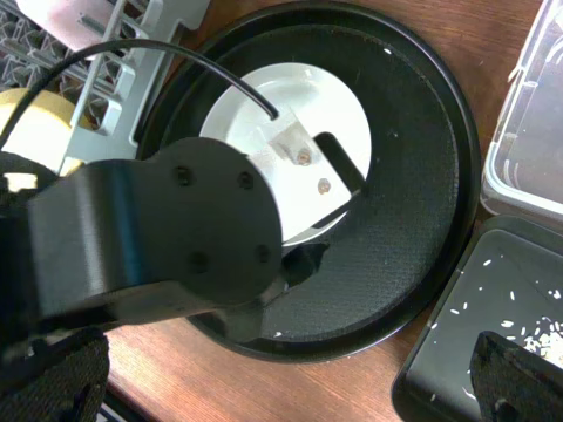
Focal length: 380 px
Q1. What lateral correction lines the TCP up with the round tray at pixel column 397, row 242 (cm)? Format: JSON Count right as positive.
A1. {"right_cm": 10.0}

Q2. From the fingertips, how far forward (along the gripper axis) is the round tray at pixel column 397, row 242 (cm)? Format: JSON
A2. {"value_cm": 24.0}

